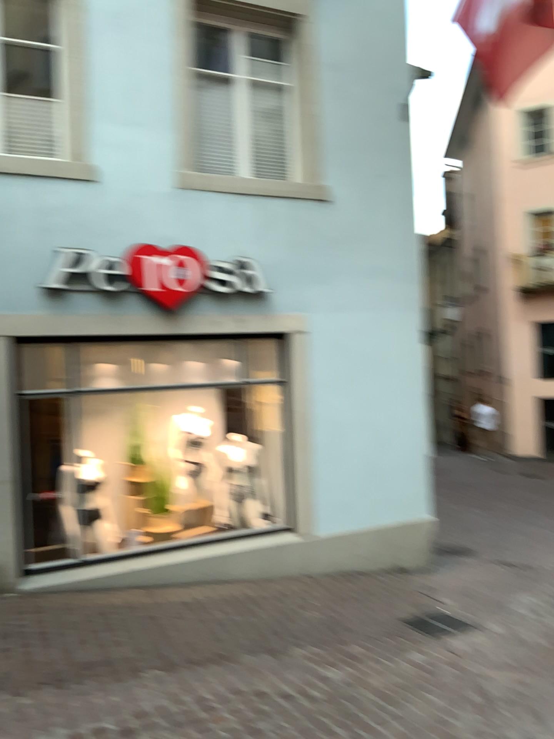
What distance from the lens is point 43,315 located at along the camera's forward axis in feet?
15.1

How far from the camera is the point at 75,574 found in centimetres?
473

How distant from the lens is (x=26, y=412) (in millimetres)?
4574

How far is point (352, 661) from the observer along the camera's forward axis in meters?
3.79

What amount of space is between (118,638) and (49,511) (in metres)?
1.28

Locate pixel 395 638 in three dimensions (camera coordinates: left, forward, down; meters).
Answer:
(-0.82, 4.24, 1.90)

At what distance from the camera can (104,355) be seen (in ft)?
16.1

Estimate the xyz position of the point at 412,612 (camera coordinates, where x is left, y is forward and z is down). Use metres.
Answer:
(-1.07, 4.82, 1.96)

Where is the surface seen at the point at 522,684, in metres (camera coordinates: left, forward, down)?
(-1.45, 3.63, 1.90)

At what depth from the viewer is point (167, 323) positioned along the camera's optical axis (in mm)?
4902

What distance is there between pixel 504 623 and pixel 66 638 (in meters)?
3.17

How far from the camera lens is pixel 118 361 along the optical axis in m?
4.96

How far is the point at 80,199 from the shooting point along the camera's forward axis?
15.7ft

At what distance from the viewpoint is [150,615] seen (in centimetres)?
424
